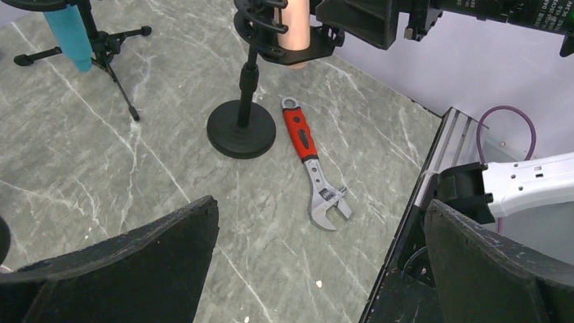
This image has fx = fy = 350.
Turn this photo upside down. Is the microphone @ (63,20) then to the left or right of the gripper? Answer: right
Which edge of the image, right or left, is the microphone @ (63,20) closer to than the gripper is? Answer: left
